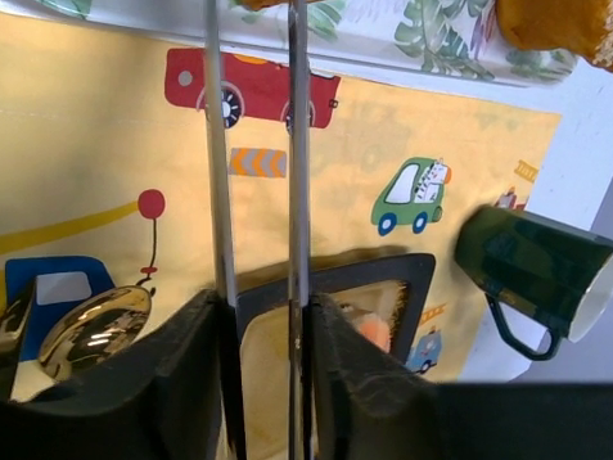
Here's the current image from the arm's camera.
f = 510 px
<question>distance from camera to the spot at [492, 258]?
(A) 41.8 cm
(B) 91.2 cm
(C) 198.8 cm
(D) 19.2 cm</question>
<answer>(A)</answer>
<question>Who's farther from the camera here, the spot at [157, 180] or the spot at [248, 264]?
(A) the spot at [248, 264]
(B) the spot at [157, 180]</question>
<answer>(A)</answer>
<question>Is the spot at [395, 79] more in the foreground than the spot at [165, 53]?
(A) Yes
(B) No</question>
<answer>(B)</answer>
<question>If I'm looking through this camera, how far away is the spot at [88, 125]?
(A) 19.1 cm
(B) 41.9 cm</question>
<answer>(A)</answer>
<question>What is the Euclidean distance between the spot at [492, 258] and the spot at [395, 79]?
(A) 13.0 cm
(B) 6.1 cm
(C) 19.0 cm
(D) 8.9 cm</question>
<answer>(C)</answer>
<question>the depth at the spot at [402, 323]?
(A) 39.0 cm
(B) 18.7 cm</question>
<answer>(A)</answer>
